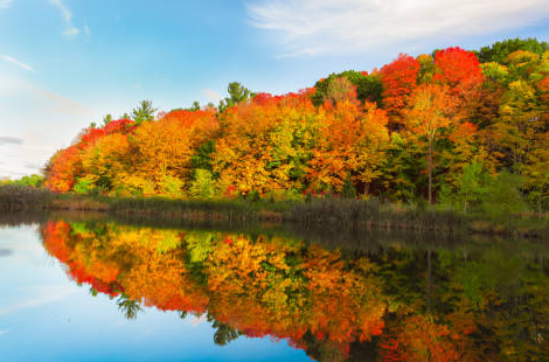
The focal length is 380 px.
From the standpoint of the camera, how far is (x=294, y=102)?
38614mm

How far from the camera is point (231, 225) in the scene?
2378 centimetres

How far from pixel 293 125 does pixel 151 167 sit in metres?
16.1

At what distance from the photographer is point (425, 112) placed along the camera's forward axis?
30.5m

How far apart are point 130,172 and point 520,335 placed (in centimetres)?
4148

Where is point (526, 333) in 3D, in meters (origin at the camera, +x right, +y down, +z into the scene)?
(3.48, 2.11, 5.13)

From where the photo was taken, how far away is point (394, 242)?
16099 millimetres

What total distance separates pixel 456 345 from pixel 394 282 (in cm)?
363

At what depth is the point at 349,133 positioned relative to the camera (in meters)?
32.5

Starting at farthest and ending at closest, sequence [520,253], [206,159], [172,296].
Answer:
[206,159], [520,253], [172,296]

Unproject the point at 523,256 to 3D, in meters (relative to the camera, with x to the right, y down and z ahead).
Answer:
(8.56, 2.58, 12.76)

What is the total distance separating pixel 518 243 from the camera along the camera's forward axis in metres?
16.8

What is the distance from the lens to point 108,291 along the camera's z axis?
7116 mm

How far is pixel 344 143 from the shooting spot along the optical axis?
3261 cm

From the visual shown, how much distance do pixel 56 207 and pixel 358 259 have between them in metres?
34.8

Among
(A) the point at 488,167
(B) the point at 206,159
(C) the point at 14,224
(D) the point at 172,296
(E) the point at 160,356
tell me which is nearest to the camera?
(E) the point at 160,356

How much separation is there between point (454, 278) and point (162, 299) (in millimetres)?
6534

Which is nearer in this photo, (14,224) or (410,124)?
(14,224)

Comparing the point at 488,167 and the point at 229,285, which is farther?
the point at 488,167

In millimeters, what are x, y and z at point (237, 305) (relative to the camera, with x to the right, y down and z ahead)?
(-603, 2053, 6293)

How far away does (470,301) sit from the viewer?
6766mm

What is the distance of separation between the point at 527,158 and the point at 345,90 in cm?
1921

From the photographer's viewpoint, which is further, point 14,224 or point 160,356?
point 14,224
